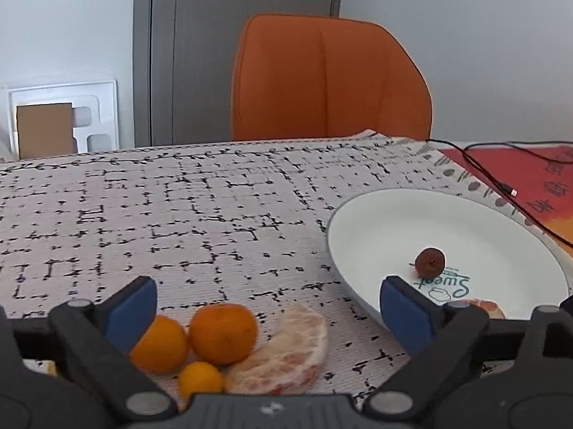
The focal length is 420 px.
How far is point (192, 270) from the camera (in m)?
0.31
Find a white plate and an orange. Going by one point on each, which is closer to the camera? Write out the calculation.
White plate: at (378, 230), depth ≈ 35.3 cm
Orange: at (223, 331), depth ≈ 22.3 cm
Compare the depths: 22.3 < 35.3
Closer: orange
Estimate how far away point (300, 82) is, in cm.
81.1
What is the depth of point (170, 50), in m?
1.58
